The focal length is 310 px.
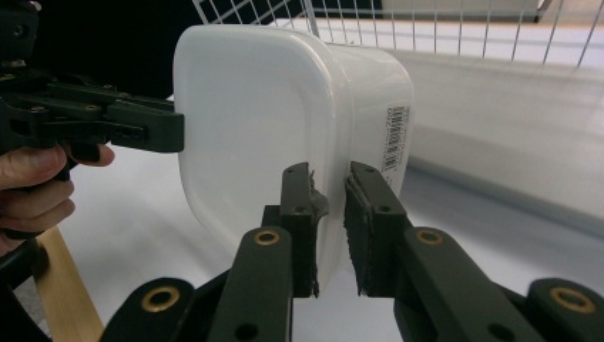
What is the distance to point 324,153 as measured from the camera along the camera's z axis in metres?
0.100

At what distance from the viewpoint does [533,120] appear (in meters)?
0.242

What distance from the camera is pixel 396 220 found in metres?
0.074

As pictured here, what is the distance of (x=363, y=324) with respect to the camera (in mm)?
197

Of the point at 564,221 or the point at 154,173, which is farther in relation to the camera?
the point at 154,173

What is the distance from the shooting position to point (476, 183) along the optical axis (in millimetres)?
227

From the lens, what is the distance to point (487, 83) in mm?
286

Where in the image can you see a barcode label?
(398, 138)

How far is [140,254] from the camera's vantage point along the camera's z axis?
0.296 meters

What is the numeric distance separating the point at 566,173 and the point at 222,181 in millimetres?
225

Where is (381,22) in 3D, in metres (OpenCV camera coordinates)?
(0.119, -0.222, 0.461)

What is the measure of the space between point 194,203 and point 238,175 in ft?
0.170

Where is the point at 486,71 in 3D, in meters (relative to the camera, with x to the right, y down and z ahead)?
(0.178, -0.095, 0.296)

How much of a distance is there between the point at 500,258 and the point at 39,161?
28.0 cm

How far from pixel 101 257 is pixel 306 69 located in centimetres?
31.3

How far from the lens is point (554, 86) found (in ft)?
0.849

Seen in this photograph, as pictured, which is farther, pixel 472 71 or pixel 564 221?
pixel 472 71
